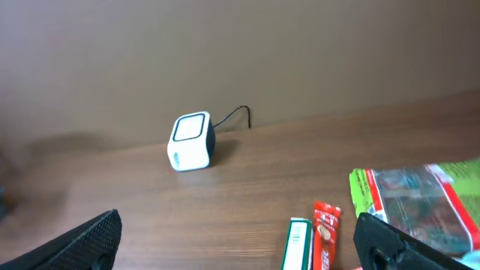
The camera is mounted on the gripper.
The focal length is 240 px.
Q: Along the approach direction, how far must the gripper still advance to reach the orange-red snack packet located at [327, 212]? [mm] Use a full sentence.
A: Ignoring sideways offset, the orange-red snack packet located at [327, 212] is ahead of the fingertips along the approach axis by 174 mm.
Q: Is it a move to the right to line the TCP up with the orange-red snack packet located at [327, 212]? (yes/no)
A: yes
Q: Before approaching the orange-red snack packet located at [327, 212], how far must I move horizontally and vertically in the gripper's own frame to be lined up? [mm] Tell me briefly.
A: Shift 115 mm to the right and 153 mm down.
